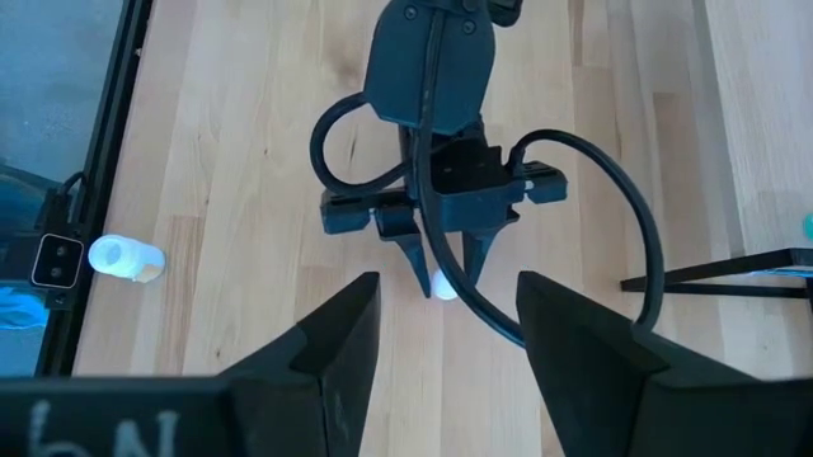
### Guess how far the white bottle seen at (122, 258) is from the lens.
33.2 cm

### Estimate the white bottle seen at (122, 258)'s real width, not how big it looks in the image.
3.2 cm

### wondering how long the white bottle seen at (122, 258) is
6.4 cm

